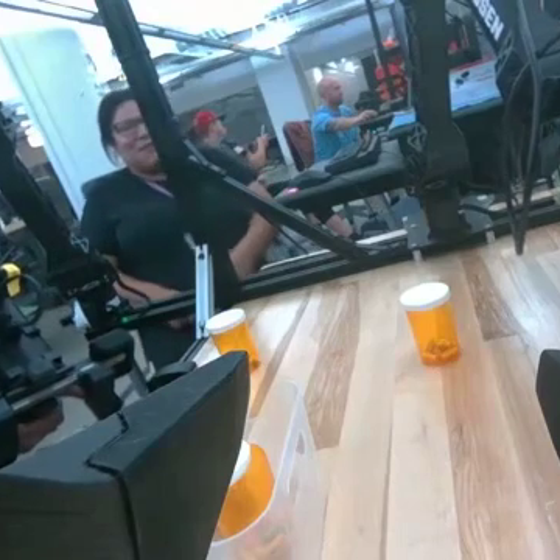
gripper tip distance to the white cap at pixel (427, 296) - 14 inches
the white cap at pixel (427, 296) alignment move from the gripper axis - right 2 inches, down 4 inches
